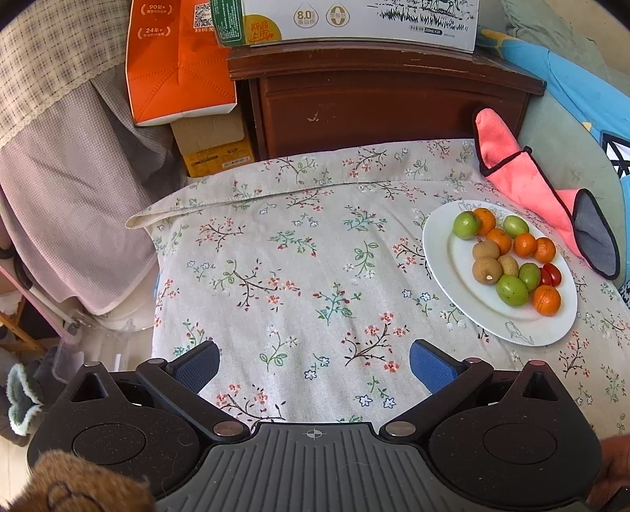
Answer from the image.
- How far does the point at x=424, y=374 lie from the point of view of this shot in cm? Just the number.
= 12
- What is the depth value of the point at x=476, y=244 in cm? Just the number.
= 27
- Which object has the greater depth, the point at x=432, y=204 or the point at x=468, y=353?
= point at x=432, y=204
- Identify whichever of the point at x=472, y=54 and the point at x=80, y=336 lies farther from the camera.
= point at x=80, y=336
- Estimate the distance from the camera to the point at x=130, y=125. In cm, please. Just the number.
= 34
